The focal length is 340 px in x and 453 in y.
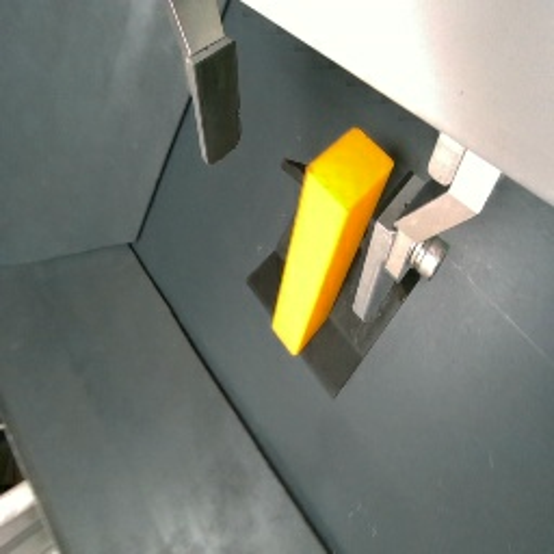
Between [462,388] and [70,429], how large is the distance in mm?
415

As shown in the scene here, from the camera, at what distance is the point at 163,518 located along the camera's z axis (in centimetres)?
36.1

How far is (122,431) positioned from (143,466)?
41 mm

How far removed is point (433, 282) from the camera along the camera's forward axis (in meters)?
0.29

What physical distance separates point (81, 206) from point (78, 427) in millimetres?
208

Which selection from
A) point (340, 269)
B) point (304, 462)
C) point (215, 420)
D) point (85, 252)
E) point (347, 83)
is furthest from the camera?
point (85, 252)

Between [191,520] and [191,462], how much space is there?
4.4cm

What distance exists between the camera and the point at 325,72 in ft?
1.03

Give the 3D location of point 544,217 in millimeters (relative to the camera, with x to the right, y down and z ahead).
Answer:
(200, -33, 245)

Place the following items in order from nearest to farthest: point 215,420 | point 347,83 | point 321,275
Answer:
point 321,275 → point 347,83 → point 215,420

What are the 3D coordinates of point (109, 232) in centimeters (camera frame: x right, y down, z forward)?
(-21.9, -4.5, 45.5)

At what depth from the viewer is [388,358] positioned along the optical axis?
0.31 m

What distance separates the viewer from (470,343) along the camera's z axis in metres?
0.28

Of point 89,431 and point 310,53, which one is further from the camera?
point 89,431

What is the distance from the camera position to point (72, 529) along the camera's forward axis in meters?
0.36

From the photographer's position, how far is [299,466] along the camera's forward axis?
0.37m

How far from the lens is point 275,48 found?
1.108 ft

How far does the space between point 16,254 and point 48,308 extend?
0.08 metres

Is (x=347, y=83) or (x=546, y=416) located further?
(x=347, y=83)

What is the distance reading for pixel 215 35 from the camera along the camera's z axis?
0.431ft

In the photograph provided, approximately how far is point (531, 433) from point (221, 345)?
0.30m

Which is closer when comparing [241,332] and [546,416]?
[546,416]

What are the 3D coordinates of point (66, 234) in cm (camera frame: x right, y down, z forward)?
(-27.7, -4.3, 45.3)
